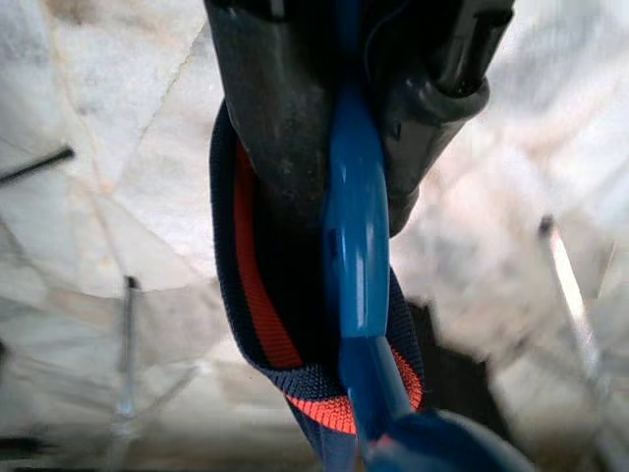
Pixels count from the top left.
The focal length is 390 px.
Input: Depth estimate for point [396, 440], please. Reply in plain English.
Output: The range from the camera to point [396, 440] is 2.5 inches.
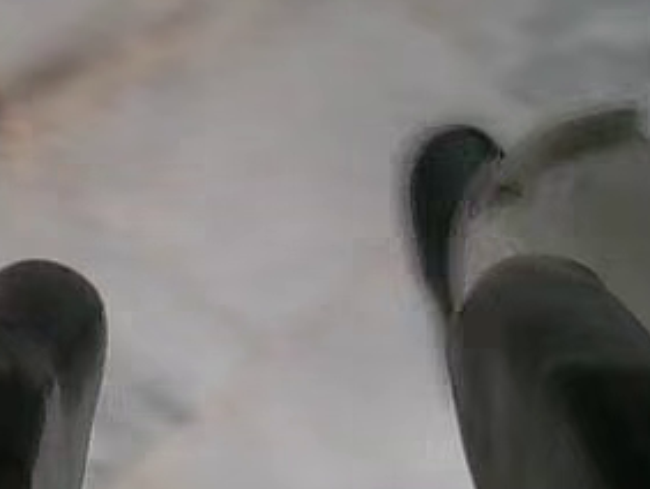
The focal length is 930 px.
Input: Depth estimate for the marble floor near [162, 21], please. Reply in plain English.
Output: The range from the camera to the marble floor near [162, 21] is 23.1 inches.
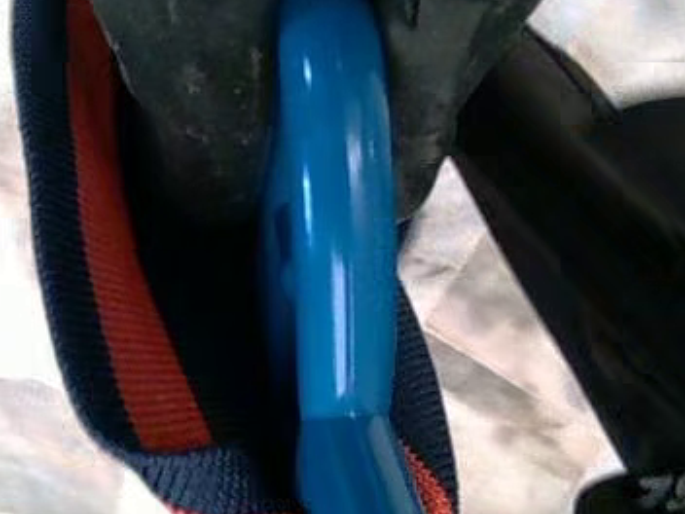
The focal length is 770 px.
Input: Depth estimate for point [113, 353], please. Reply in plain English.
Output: The range from the camera to point [113, 353] is 2.9 inches.
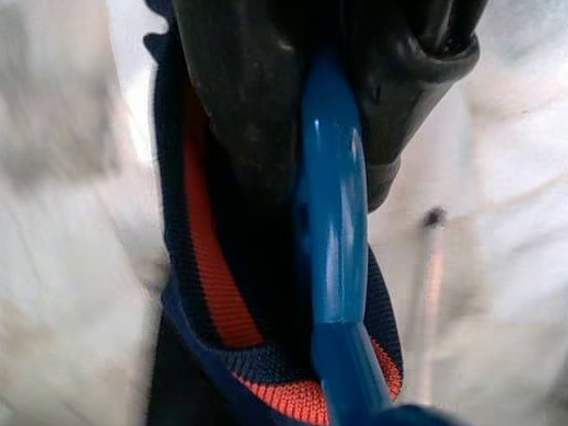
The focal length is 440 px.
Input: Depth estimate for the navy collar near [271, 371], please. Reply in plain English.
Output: The range from the camera to the navy collar near [271, 371] is 3.1 inches.
